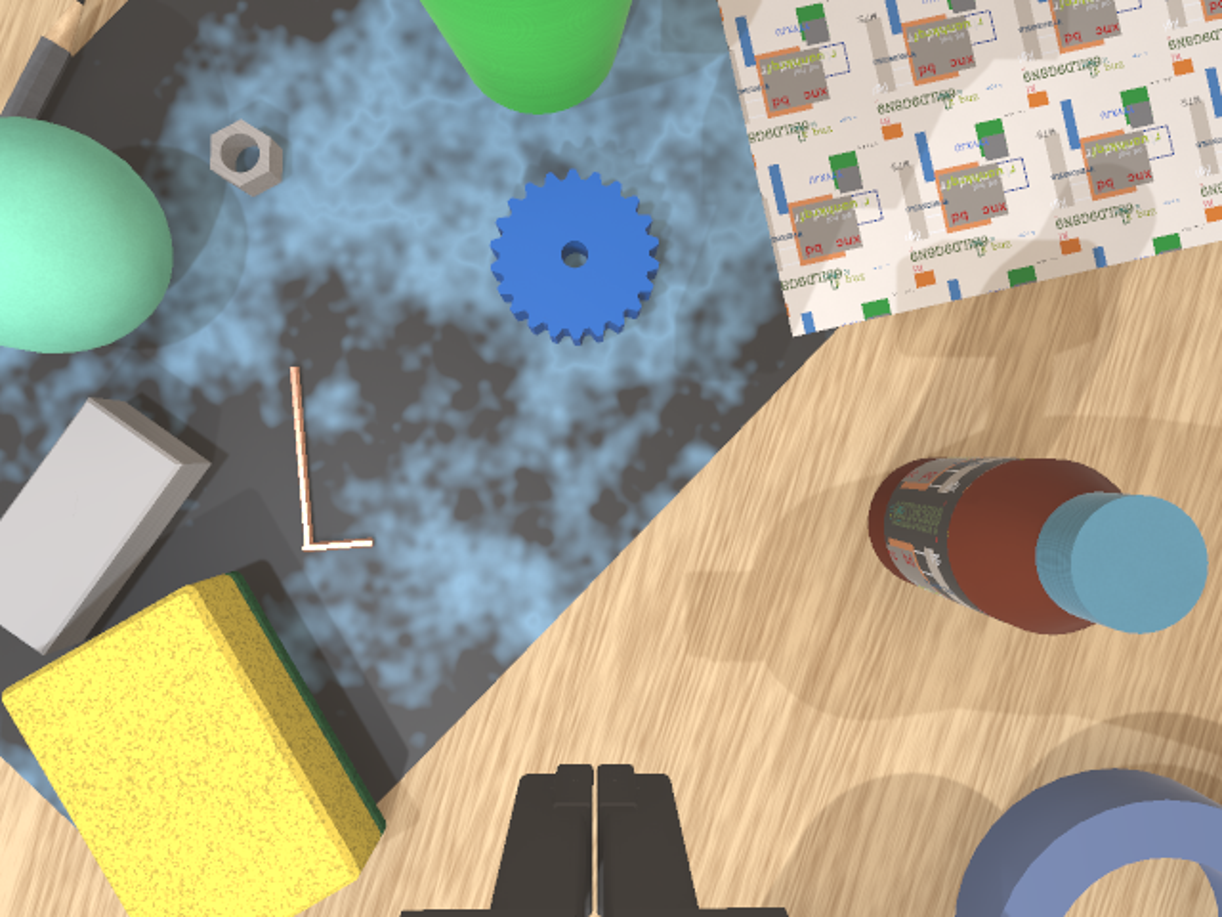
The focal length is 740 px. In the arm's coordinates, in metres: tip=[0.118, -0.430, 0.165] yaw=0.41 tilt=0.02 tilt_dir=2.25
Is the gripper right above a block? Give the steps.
Block: at (88, 520)
Spot straight below the gripper: (597, 662)
Error right in the picture ~ -0.161 m
Error up in the picture ~ 0.050 m
Picture right, in the arm's axes = (cos(yaw), sin(yaw)) = (cos(0.41), sin(0.41)) = (0.917, 0.399)
Picture up, in the arm's axes = (-sin(yaw), cos(yaw)) = (-0.399, 0.917)
Move = error right * picture right + error up * picture up = -0.161 * (0.917, 0.399) + 0.050 * (-0.399, 0.917) = (-0.168, -0.018) m
New position = tip + move = (0.118, -0.430) + (-0.168, -0.018) = (-0.050, -0.448) m
Distance to move = sqrt((-0.168)**2 + (-0.018)**2) = 0.169 m
Lined up (within 0.02 m)? 0.169 >= 0.02, so no
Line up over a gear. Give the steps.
Gear: at (564, 234)
Spot straight below the gripper: (597, 662)
Error right in the picture ~ -0.012 m
Error up in the picture ~ 0.144 m
Picture right, in the arm's axes = (cos(yaw), sin(yaw)) = (cos(0.41), sin(0.41)) = (0.917, 0.399)
Picture up, in the arm's axes = (-sin(yaw), cos(yaw)) = (-0.399, 0.917)
Move = error right * picture right + error up * picture up = -0.012 * (0.917, 0.399) + 0.144 * (-0.399, 0.917) = (-0.068, 0.127) m
New position = tip + move = (0.118, -0.430) + (-0.068, 0.127) = (0.050, -0.303) m
Distance to move = sqrt((-0.068)**2 + 0.127**2) = 0.144 m
Lined up already (within 0.02 m)? 0.144 >= 0.02, so no
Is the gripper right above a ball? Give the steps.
Ball: at (75, 241)
Spot straight below the gripper: (597, 662)
Error right in the picture ~ -0.142 m
Error up in the picture ~ 0.128 m
Picture right, in the arm's axes = (cos(yaw), sin(yaw)) = (cos(0.41), sin(0.41)) = (0.917, 0.399)
Picture up, in the arm's axes = (-sin(yaw), cos(yaw)) = (-0.399, 0.917)
Move = error right * picture right + error up * picture up = -0.142 * (0.917, 0.399) + 0.128 * (-0.399, 0.917) = (-0.181, 0.061) m
New position = tip + move = (0.118, -0.430) + (-0.181, 0.061) = (-0.063, -0.369) m
Distance to move = sqrt((-0.181)**2 + 0.061**2) = 0.191 m
Lined up (within 0.02 m)? 0.191 >= 0.02, so no
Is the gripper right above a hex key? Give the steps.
Hex key: at (304, 480)
Spot straight below the gripper: (597, 662)
Error right in the picture ~ -0.101 m
Error up in the picture ~ 0.062 m
Picture right, in the arm's axes = (cos(yaw), sin(yaw)) = (cos(0.41), sin(0.41)) = (0.917, 0.399)
Picture up, in the arm's axes = (-sin(yaw), cos(yaw)) = (-0.399, 0.917)
Move = error right * picture right + error up * picture up = -0.101 * (0.917, 0.399) + 0.062 * (-0.399, 0.917) = (-0.117, 0.017) m
New position = tip + move = (0.118, -0.430) + (-0.117, 0.017) = (0.001, -0.413) m
Distance to move = sqrt((-0.117)**2 + 0.017**2) = 0.118 m
Lined up (within 0.02 m)? 0.118 >= 0.02, so no
